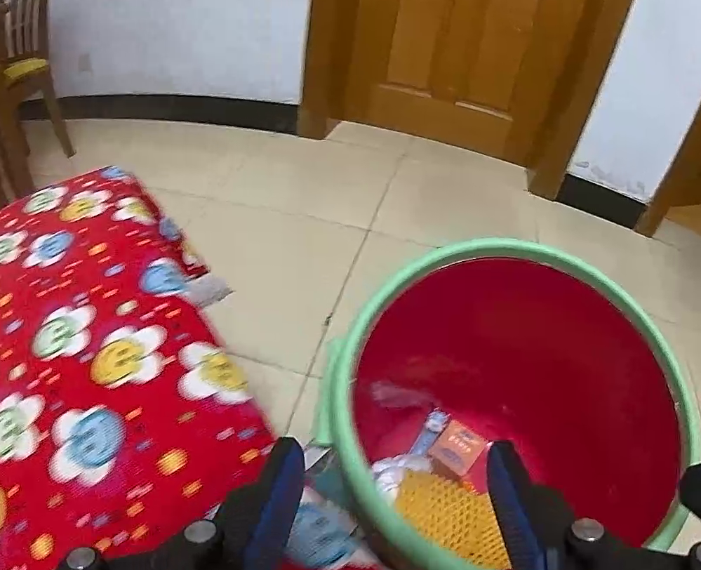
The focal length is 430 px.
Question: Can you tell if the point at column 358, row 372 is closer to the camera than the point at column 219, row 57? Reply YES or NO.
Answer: YES

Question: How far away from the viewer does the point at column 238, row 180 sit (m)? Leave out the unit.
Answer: 1.36

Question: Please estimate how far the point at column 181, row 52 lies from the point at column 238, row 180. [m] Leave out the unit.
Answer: 0.68

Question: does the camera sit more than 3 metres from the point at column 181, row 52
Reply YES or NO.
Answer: NO

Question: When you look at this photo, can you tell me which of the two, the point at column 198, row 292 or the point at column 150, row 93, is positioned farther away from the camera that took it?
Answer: point at column 150, row 93

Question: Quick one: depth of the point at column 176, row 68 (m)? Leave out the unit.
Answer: 1.51

